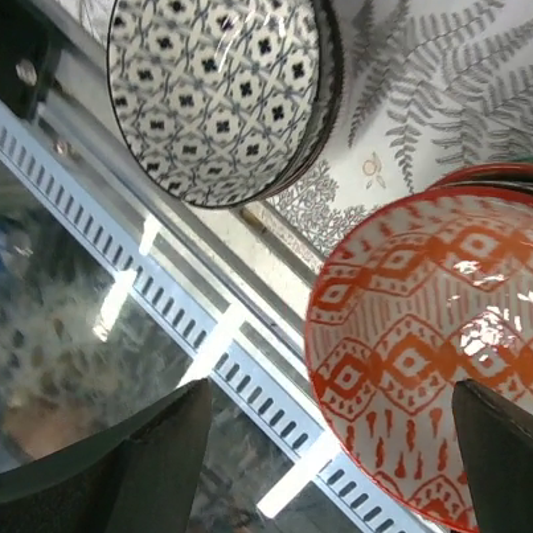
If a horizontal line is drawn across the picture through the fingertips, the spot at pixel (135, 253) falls above it.
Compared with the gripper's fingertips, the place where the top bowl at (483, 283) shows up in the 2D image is higher.
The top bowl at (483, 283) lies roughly 7.7 centimetres from the fingertips.
